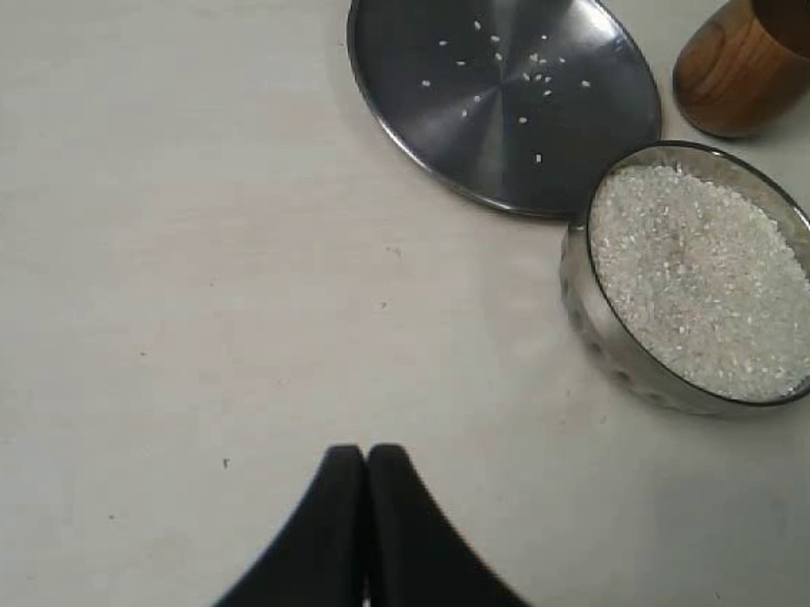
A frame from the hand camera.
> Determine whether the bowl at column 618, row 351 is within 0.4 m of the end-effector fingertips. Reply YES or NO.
YES
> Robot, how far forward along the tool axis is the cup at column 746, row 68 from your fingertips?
about 331 mm
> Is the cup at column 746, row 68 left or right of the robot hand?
right
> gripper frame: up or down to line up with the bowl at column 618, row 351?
down
